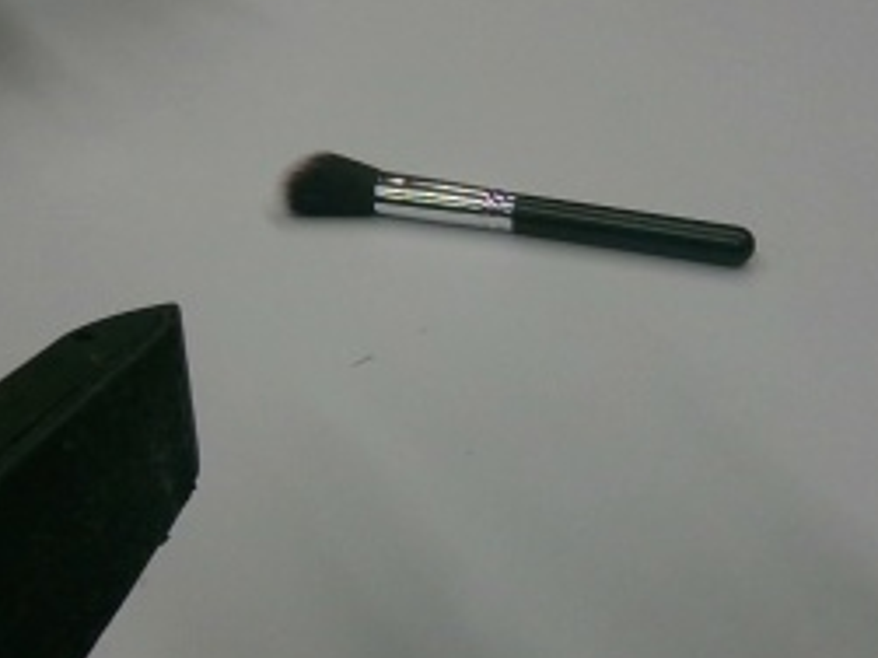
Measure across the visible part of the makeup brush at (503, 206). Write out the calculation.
True span ~ 14.6 cm
Edge pixels: (289, 181), (751, 236)
Apparent span = sqrt((751 - 289)**2 + (236 - 181)**2) = 465 px
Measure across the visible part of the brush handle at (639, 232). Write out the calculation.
True span ~ 7.3 cm
Edge pixels: (512, 213), (751, 249)
Apparent span = sqrt((751 - 512)**2 + (249 - 213)**2) = 242 px
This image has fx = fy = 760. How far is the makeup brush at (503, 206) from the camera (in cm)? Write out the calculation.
Depth = focal length * true span / apparent span = 760 * 14.6 / 465 = 23.9 cm
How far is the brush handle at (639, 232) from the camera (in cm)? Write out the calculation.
Depth = focal length * true span / apparent span = 760 * 7.3 / 242 = 22.9 cm
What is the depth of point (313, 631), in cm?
15.8
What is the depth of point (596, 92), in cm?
30.4
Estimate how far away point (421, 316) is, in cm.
22.1
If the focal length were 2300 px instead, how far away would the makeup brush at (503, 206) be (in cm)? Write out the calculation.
Depth = focal length * true span / apparent span = 2300 * 14.6 / 465 = 72.2 cm
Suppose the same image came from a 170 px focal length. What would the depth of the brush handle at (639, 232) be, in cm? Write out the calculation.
Depth = focal length * true span / apparent span = 170 * 7.3 / 242 = 5.1 cm
